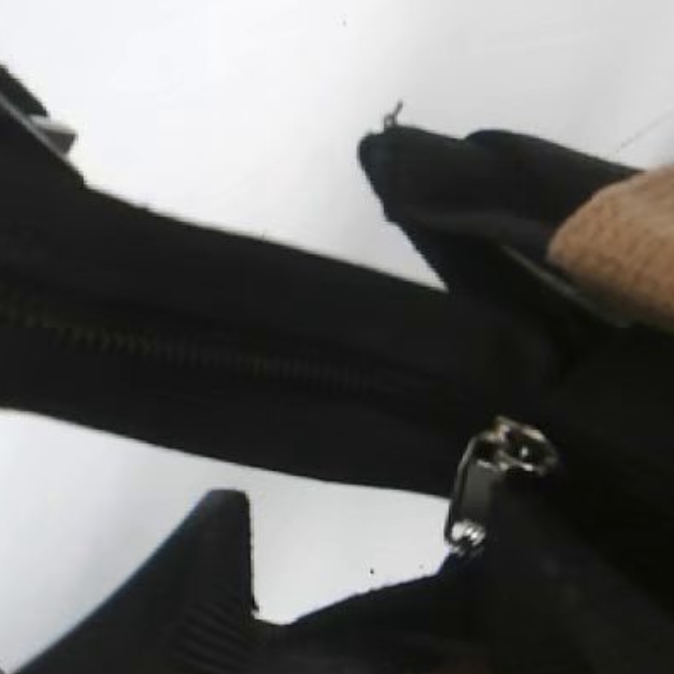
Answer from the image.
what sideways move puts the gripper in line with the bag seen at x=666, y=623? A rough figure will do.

0.03 m right.

